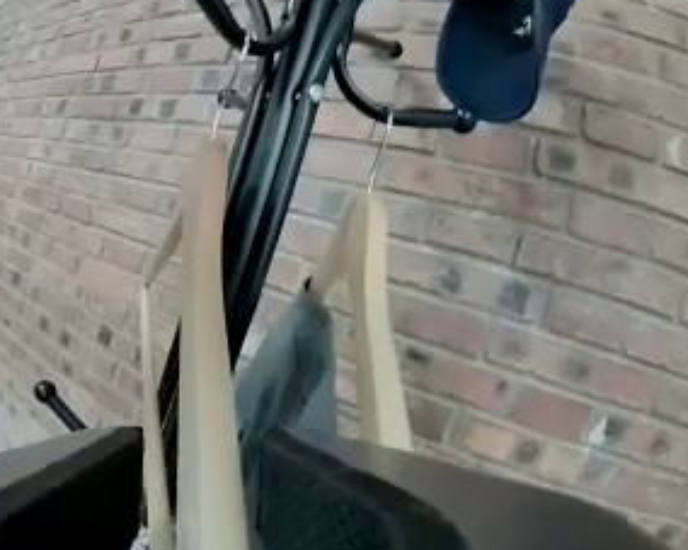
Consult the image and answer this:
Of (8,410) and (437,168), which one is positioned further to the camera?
(8,410)

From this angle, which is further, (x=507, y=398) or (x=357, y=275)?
(x=507, y=398)

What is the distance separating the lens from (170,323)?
0.581 meters

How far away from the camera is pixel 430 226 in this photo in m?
0.508

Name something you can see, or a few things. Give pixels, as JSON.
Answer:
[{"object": "curved red-brick wall", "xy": [638, 241]}, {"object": "pale wooden clothes hanger", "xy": [204, 432]}]

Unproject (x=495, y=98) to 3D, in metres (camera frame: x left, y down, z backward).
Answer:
(-0.146, -0.154, -0.327)

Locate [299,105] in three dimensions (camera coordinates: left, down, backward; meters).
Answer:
(0.024, -0.112, -0.230)

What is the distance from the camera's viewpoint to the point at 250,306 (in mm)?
237

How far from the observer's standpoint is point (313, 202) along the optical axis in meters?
0.537

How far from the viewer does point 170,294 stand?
58.3 centimetres

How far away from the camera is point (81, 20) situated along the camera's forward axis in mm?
648

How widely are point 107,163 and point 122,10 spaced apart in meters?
0.397

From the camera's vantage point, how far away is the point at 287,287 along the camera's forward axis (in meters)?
0.543

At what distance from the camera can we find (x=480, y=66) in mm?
334

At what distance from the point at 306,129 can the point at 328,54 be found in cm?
5.6

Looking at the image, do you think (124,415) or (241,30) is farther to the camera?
(124,415)

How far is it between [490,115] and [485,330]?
26.9 cm

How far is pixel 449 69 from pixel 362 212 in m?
0.227
